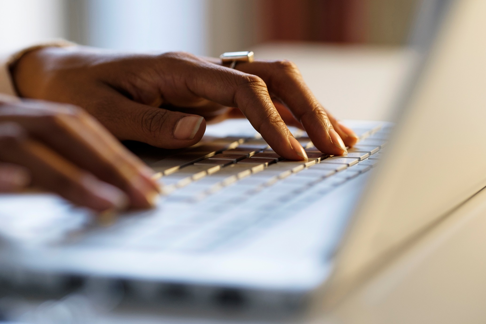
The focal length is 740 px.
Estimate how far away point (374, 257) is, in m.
0.276
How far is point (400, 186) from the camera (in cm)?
29.4
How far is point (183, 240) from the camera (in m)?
0.286
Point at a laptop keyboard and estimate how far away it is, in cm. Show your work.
Location: (233, 193)
Endpoints: (78, 242), (384, 145)
Apparent size = √((384 − 78)² + (242 − 145)²) = 321 px
Actual size ≈ 14.5 cm
Distance from the camera = focal length × actual size / apparent size = 740 × 14.5 / 321 = 33.4 cm
